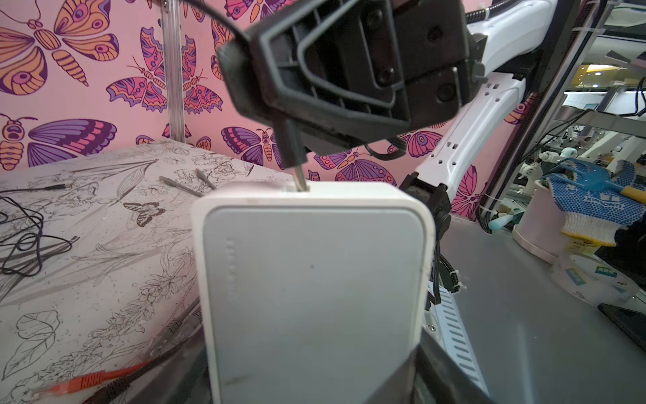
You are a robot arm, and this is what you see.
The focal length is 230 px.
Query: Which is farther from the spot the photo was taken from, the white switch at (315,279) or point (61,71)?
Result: point (61,71)
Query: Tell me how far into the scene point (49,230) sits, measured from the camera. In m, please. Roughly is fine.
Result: 0.34 meters
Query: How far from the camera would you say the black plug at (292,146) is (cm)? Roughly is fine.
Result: 7 centimeters
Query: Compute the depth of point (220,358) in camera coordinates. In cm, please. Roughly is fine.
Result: 7 centimeters
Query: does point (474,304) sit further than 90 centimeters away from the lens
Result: no
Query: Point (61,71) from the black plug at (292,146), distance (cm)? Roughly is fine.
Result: 73 centimeters
